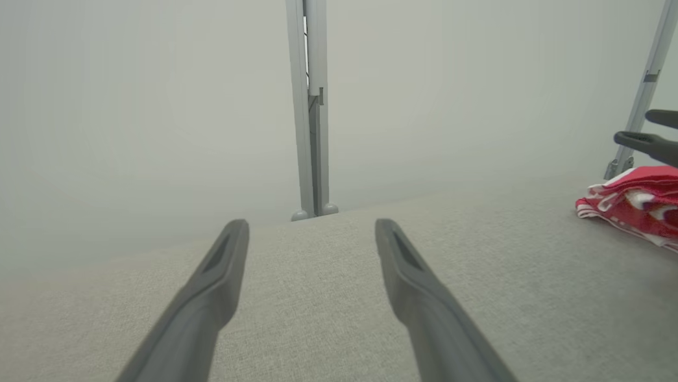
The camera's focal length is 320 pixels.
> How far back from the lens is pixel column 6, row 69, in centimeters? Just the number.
45.5
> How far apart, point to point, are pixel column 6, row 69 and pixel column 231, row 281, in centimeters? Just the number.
66.2
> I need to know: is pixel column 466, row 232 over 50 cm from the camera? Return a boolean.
false
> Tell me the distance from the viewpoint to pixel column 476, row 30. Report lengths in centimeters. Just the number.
71.9
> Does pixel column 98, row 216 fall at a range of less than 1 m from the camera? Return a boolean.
true
